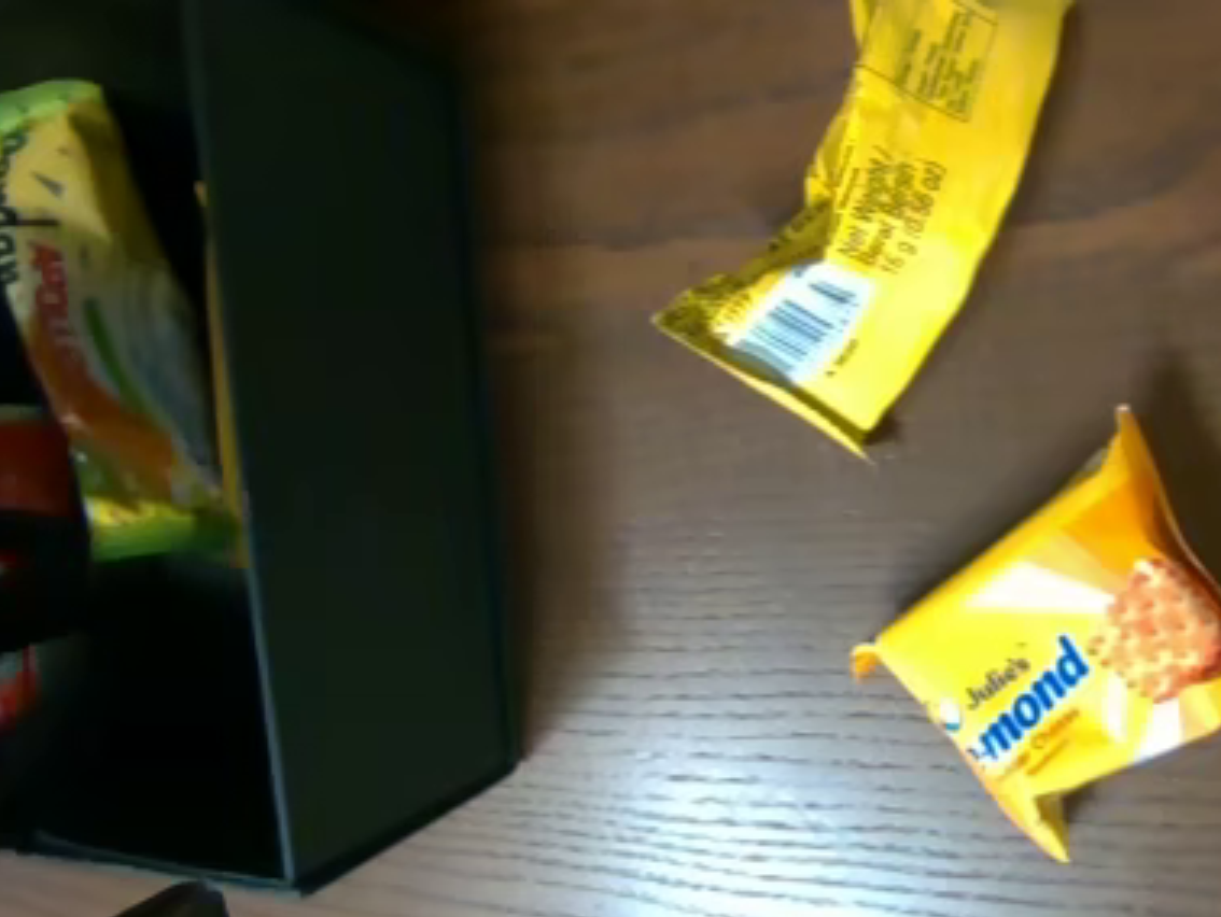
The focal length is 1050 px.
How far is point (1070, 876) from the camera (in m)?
0.233
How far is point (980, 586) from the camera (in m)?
0.206
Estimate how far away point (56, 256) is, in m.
0.256
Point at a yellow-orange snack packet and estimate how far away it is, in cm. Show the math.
Position in the image: (1080, 660)
Edges: (967, 756), (1190, 555)
Size in pixels = √((1190 - 967)² + (756 - 555)²) = 300 px
Physical size ≈ 5.7 cm
Distance = focal length · physical size / size in pixels = 1050 · 5.7 / 300 = 19.9 cm
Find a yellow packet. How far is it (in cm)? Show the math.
Position in the image: (98, 301)
Edges: (19, 91), (184, 547)
Size in pixels = √((184 - 19)² + (547 - 91)²) = 485 px
Physical size ≈ 11.8 cm
Distance = focal length · physical size / size in pixels = 1050 · 11.8 / 485 = 25.5 cm
